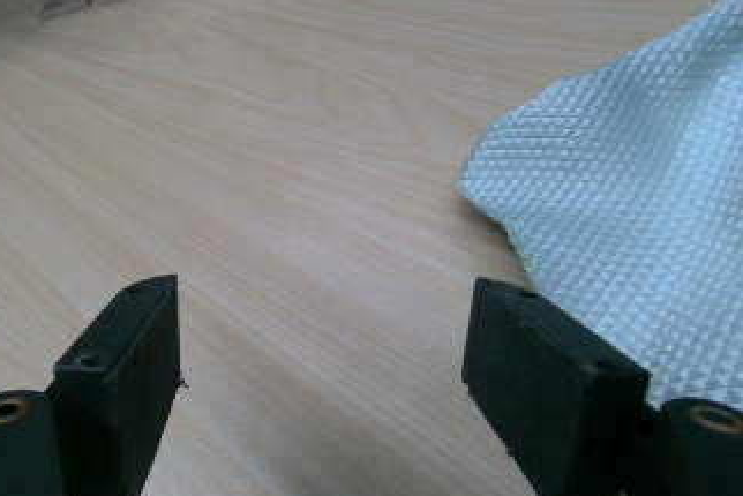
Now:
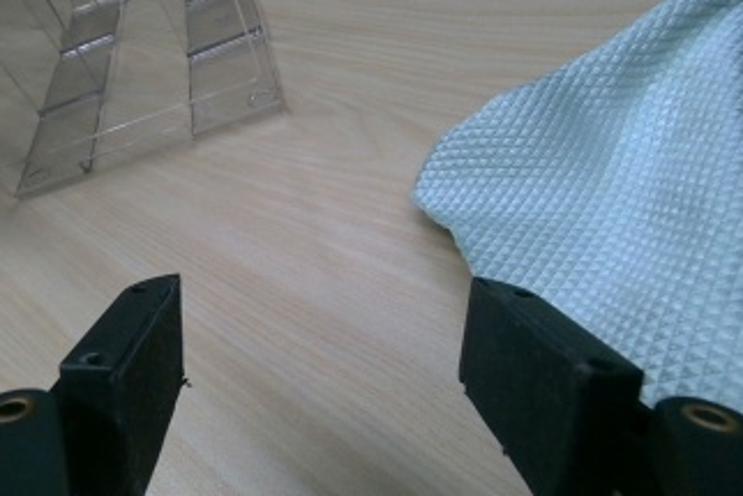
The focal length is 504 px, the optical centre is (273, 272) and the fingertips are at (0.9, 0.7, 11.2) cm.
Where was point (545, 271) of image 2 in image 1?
[605, 272]
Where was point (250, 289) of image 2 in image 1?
[280, 277]
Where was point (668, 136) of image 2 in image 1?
[742, 133]
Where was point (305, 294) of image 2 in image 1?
[340, 285]
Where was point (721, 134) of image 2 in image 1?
out of view
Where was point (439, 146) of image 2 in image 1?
[489, 134]
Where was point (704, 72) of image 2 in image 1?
out of view
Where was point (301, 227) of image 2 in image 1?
[334, 214]
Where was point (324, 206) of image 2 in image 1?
[359, 193]
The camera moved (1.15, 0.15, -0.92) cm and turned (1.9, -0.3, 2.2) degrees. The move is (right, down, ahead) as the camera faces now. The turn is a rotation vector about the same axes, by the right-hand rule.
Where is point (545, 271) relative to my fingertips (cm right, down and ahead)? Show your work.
Same point in image 1: (605, 272)
Lens distortion: small
With the camera's turn undone = (605, 272) rotated by (-1.9, 0.3, -2.2) degrees = (609, 276)
Parallax in x = 609 - 545 = 64 px
Pixels from centre = 609 - 273 = 336 px
Depth = (focal length * move right - pixels from centre * move ahead) / parallax = (504 * 1.15 - 336 * (-0.92)) / 64 = (579.6 - (-309.12)) / 64 = 888.72 / 64 = 13.9 cm
Right of the camera = (x - centre x) * depth / focal length = (545 - 273) * 13.9 / 504 = 7.5 cm
Down from the camera = (y - centre y) * depth / focal length = (271 - 272) * 13.9 / 504 = 0.0 cm
Offset = (right, down, depth) - fingertips = (7.5, 0.0, 13.9) - (0.9, 0.7, 11.2) = (6.6, -0.7, 2.7) cm
Between the fingers? no
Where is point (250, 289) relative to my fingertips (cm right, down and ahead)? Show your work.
Same point in image 1: (280, 277)
Lens distortion: small
With the camera's turn undone = (280, 277) rotated by (-1.9, 0.3, -2.2) degrees = (283, 293)
Parallax in x = 283 - 250 = 33 px
Pixels from centre = 283 - 273 = 10 px
Depth = (focal length * move right - pixels from centre * move ahead) / parallax = (504 * 1.15 - 10 * (-0.92)) / 33 = (579.6 - (-9.2)) / 33 = 588.8 / 33 = 17.8 cm
Right of the camera = (x - centre x) * depth / focal length = (250 - 273) * 17.8 / 504 = -0.8 cm
Down from the camera = (y - centre y) * depth / focal length = (289 - 272) * 17.8 / 504 = 0.6 cm
Offset = (right, down, depth) - fingertips = (-0.8, 0.6, 17.8) - (0.9, 0.7, 11.2) = (-1.7, -0.1, 6.6) cm
Between the fingers? no
